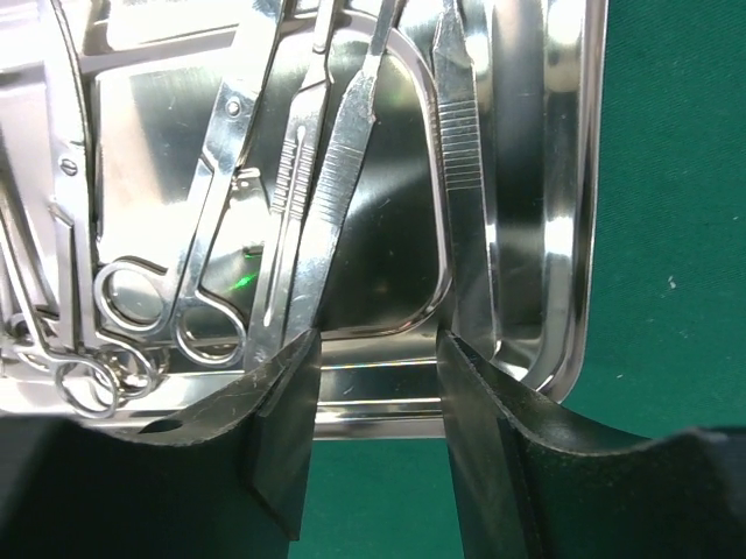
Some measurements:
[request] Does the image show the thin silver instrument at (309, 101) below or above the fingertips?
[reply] Above.
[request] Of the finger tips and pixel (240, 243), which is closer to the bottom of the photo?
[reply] The finger tips.
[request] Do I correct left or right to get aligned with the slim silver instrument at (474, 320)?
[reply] Right.
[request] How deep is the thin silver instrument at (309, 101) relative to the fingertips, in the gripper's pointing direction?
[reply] Roughly 33 millimeters.
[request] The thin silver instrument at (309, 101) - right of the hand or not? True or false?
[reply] False.
